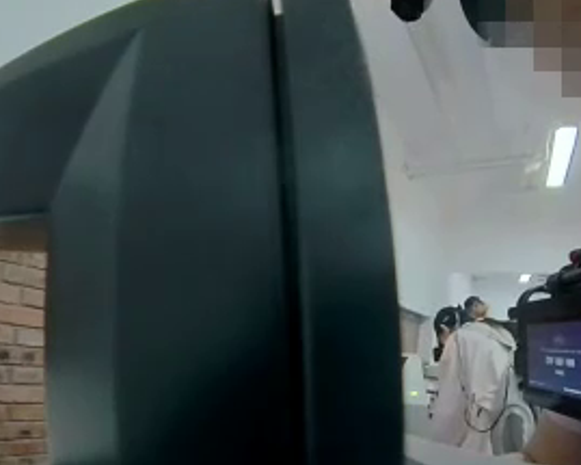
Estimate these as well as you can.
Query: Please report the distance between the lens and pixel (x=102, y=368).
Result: approximately 5.1 cm
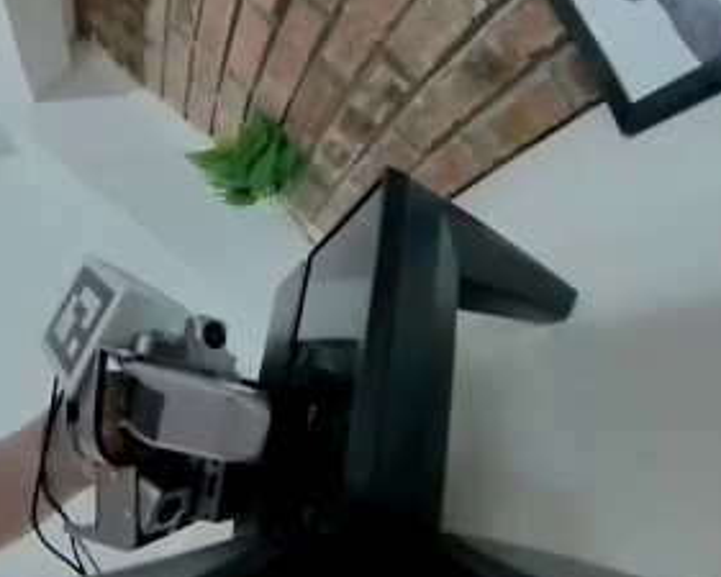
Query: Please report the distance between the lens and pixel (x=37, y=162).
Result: approximately 61.2 cm
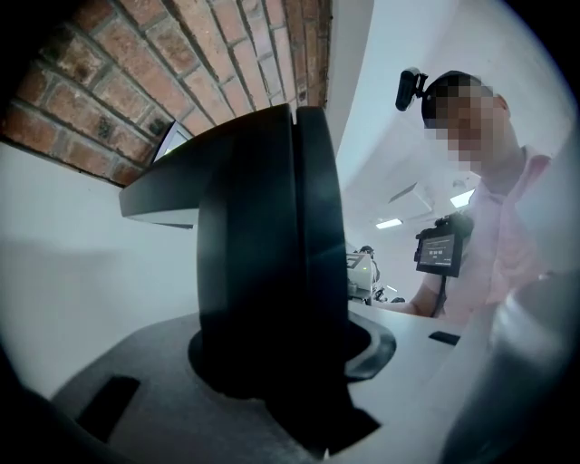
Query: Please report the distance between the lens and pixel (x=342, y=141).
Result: approximately 58.7 cm
